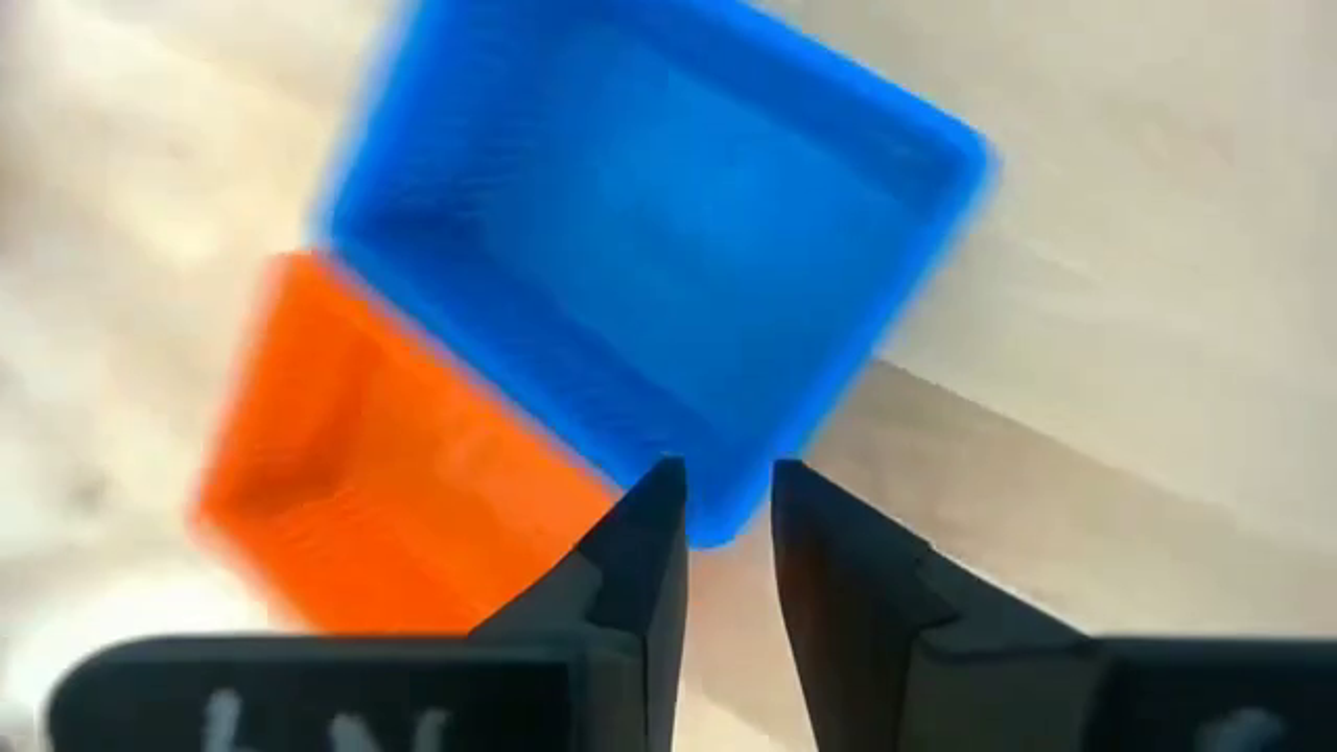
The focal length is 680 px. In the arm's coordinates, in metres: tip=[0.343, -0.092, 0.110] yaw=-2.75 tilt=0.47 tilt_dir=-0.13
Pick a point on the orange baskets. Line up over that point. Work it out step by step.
Orange baskets: at (377, 481)
Going straight down, the gripper lands at: (851, 391)
Error right in the picture ≈ -0.183 m
Error up in the picture ≈ -0.046 m
Picture right, in the arm's axes = (cos(yaw), sin(yaw)) = (cos(-2.75), sin(-2.75)) = (-0.924, -0.382)
Picture up, in the arm's axes = (-sin(yaw), cos(yaw)) = (0.382, -0.924)
Move = error right * picture right + error up * picture up = -0.183 * (-0.924, -0.382) + (-0.046) * (0.382, -0.924) = (0.152, 0.112) m
New position = tip + move = (0.343, -0.092) + (0.152, 0.112) = (0.495, 0.020) m
Length of the move = sqrt(0.152^2 + 0.112^2) = 0.189 m
Lined up before moving (within 0.02 m)? 0.189 >= 0.02, so no
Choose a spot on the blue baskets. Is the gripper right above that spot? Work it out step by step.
Blue baskets: at (650, 230)
Going straight down, the gripper lands at: (851, 391)
Error right in the picture ≈ -0.066 m
Error up in the picture ≈ 0.052 m
Picture right, in the arm's axes = (cos(yaw), sin(yaw)) = (cos(-2.75), sin(-2.75)) = (-0.924, -0.382)
Picture up, in the arm's axes = (-sin(yaw), cos(yaw)) = (0.382, -0.924)
Move = error right * picture right + error up * picture up = -0.066 * (-0.924, -0.382) + 0.052 * (0.382, -0.924) = (0.081, -0.023) m
New position = tip + move = (0.343, -0.092) + (0.081, -0.023) = (0.424, -0.115) m
Length of the move = sqrt(0.081^2 + (-0.023)^2) = 0.084 m
Lined up (within 0.02 m)? 0.084 >= 0.02, so no
